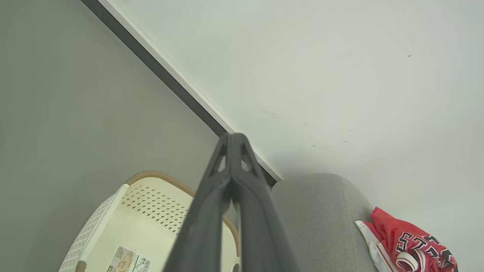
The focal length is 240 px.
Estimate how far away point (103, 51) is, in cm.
60.7
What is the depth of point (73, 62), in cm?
53.5
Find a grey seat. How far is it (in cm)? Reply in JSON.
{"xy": [320, 202], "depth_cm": 63.4}
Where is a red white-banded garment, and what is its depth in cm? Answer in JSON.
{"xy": [414, 262], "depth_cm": 45.4}
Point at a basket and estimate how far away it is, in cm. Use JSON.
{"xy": [113, 264], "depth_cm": 44.9}
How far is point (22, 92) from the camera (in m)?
0.434
